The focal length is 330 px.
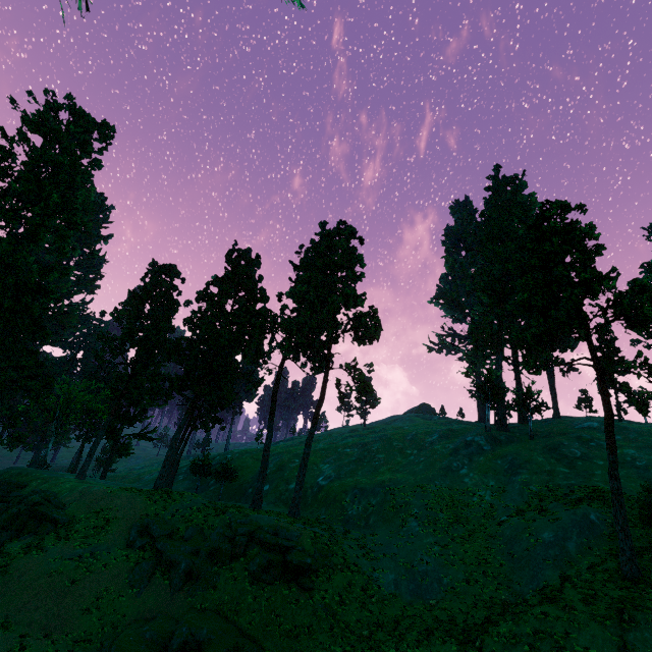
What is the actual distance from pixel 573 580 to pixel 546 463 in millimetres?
19593

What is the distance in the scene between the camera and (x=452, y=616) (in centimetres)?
1980

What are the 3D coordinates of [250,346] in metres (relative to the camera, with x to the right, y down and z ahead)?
(-8.57, 2.36, 36.81)

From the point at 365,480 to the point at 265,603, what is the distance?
1932 cm

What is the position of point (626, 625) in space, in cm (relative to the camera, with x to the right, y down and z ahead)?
(1288, 1283, 1399)

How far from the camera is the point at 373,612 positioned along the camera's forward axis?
21.0 m

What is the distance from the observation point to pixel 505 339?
6084cm

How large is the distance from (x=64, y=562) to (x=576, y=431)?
2113 inches

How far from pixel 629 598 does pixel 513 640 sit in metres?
5.62

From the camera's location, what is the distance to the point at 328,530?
2864cm

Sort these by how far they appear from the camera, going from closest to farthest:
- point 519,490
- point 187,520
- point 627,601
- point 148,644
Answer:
1. point 627,601
2. point 148,644
3. point 187,520
4. point 519,490

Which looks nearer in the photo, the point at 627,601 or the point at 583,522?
the point at 627,601

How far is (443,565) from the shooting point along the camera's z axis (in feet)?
77.7

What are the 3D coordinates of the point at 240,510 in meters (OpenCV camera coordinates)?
(-7.11, 15.46, 27.25)

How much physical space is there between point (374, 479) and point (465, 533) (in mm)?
12763

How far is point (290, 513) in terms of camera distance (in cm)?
3281

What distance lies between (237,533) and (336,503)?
14313 millimetres

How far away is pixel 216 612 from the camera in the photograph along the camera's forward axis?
814 inches

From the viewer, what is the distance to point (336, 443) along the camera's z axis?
55.5 m

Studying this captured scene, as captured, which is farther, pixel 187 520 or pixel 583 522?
pixel 187 520

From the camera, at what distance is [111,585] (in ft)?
70.9

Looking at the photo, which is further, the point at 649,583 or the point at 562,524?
the point at 562,524

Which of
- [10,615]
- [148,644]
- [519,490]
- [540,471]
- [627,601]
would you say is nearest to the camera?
[627,601]
